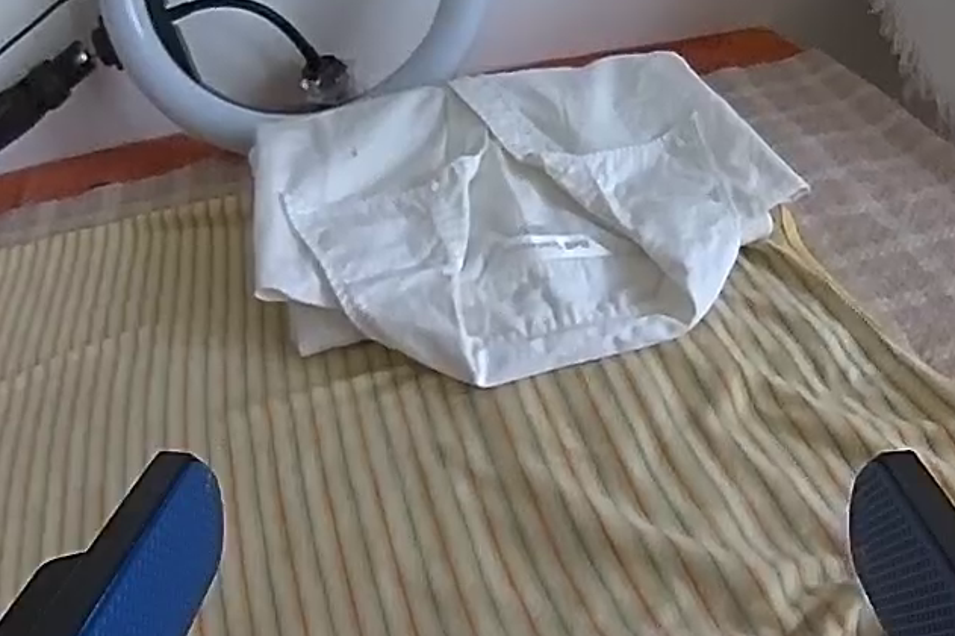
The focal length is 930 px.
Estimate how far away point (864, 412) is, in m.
0.358
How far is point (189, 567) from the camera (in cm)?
9.7
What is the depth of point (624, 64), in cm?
54.8
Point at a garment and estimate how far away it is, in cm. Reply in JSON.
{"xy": [507, 224], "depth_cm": 43.2}
